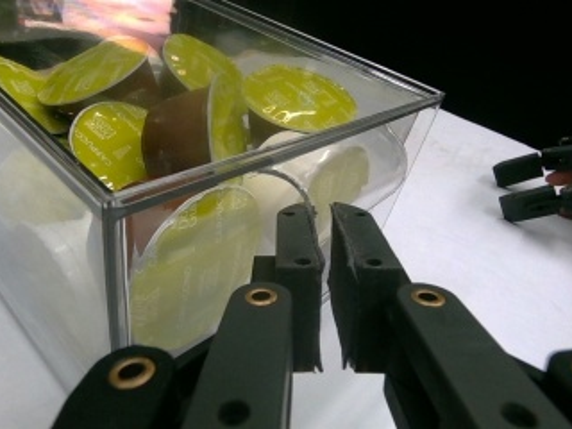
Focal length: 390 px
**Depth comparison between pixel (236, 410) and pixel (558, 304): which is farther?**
Pixel (558, 304)

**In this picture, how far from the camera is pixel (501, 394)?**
5.0 cm

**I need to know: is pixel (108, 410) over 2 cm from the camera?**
Yes

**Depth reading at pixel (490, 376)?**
5.3 cm

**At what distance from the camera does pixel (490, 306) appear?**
24.6 cm

